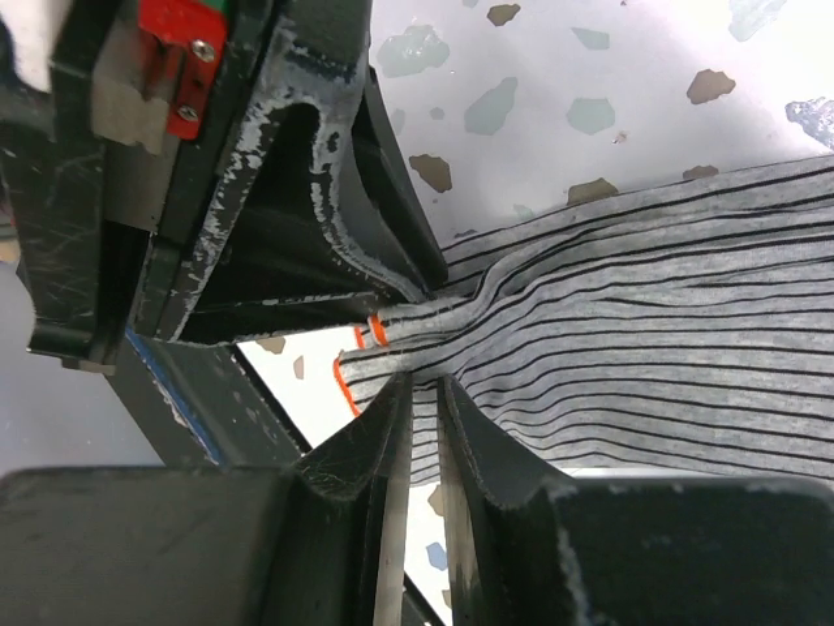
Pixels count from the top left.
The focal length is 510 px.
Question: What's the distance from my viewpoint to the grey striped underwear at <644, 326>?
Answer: 15.1 centimetres

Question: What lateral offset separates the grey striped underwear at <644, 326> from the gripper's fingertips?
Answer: right: 6.6 centimetres

